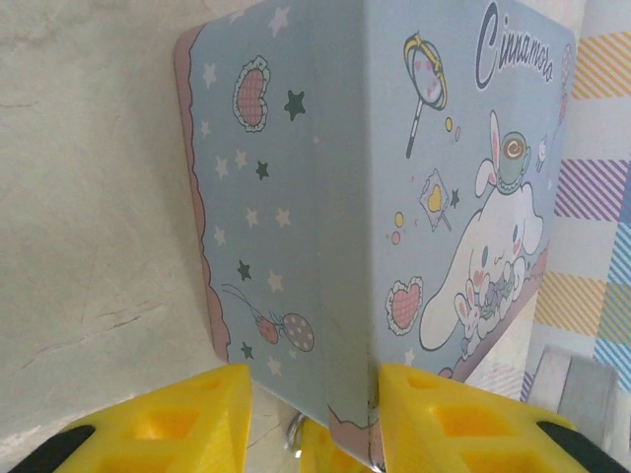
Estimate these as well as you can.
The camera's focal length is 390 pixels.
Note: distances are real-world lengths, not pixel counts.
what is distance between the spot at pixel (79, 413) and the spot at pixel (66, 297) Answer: 3.7 cm
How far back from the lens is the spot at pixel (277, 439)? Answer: 18.4 cm
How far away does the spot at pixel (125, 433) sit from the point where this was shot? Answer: 6.2 cm
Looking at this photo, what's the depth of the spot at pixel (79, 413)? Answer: 11.5 cm
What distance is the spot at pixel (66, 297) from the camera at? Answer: 10.8 cm
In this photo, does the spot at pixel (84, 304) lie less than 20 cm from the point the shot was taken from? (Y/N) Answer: Y
